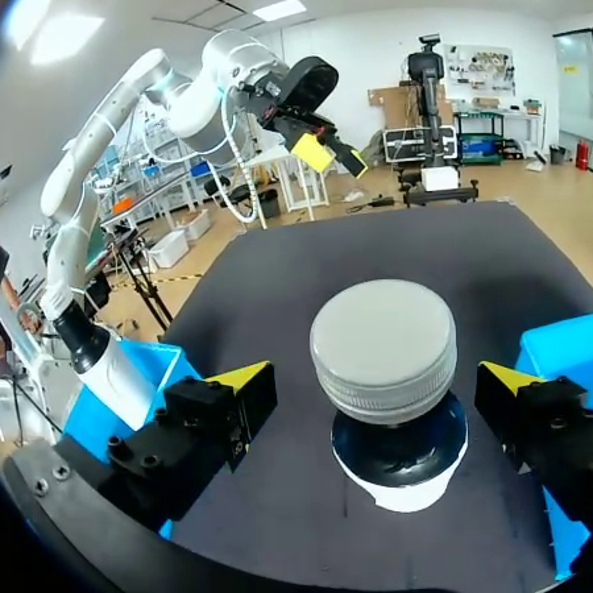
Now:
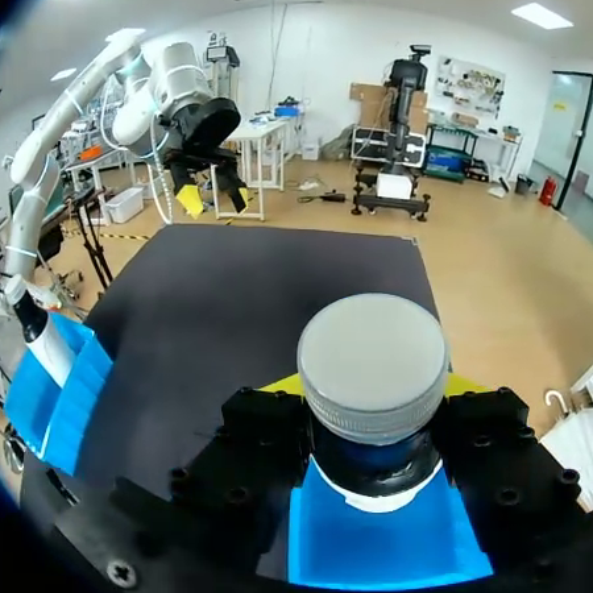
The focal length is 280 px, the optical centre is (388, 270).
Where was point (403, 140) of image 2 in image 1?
[438, 131]
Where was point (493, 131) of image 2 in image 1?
[515, 107]
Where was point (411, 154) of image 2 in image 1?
[446, 146]
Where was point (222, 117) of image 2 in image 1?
[317, 77]
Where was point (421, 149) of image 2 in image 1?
[453, 140]
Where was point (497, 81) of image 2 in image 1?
[505, 57]
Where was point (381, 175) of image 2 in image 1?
[425, 170]
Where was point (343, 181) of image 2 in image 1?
[385, 185]
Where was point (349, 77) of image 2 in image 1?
[364, 85]
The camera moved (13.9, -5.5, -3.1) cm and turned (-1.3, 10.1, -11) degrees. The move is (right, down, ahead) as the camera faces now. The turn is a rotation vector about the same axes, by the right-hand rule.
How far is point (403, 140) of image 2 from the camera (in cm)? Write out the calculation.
Same point in image 1: (438, 131)
Lens distortion: too large to triangulate
Depth by eye ≈ 224.4 cm
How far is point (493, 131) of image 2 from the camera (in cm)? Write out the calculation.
Same point in image 1: (515, 107)
Lens distortion: too large to triangulate
Depth by eye ≈ 376.7 cm
